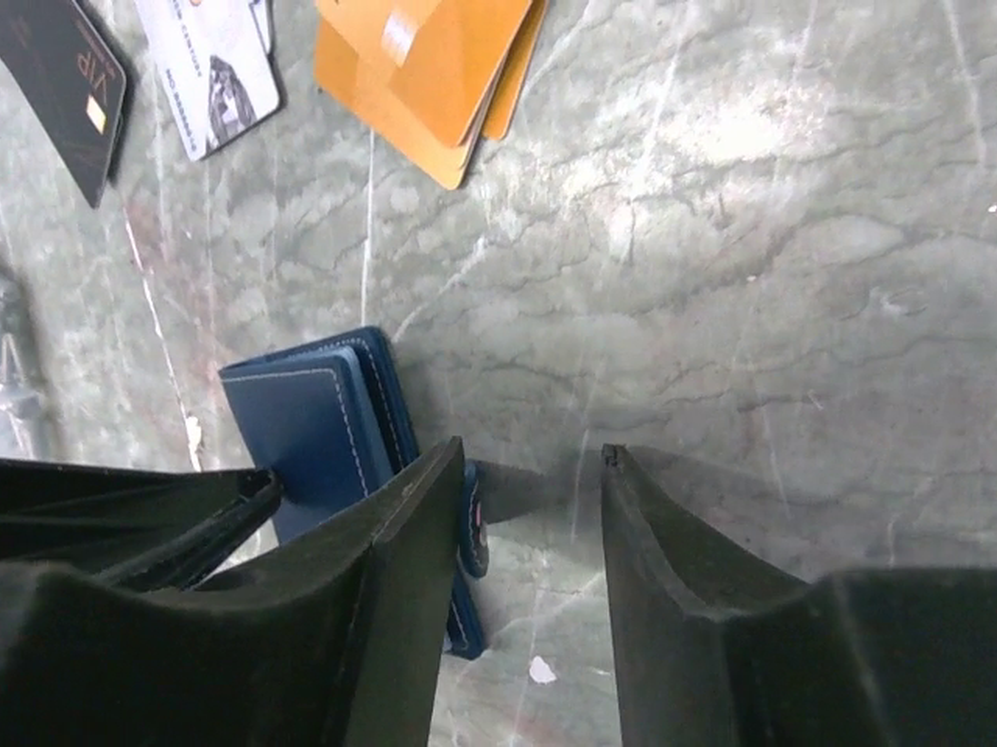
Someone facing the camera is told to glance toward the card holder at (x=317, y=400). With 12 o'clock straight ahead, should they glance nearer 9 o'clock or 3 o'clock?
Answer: 3 o'clock
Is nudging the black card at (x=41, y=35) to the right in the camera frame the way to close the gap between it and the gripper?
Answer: yes
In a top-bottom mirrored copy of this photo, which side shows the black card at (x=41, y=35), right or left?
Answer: left
